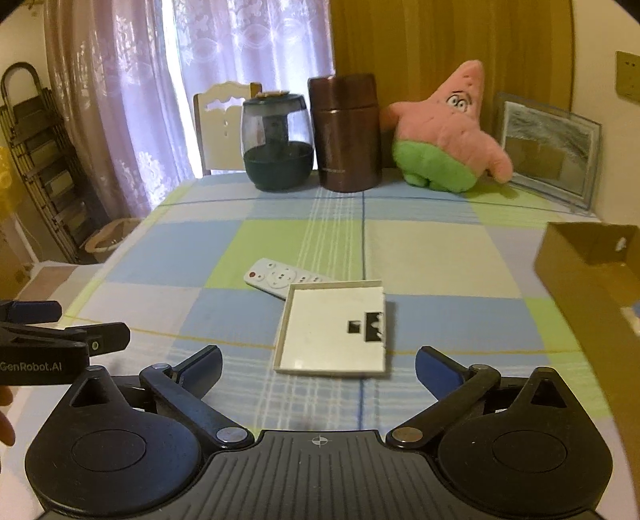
Query: Which side of centre, right or left, is the only one the part of the brown cardboard box near (572, 259) is absent from?
a. left
b. right
Result: a. left
Query: Which half of a mirrored copy of this photo contains the part of the brown cardboard box near (572, 259), left or right?
a. right
b. left
Result: b. left
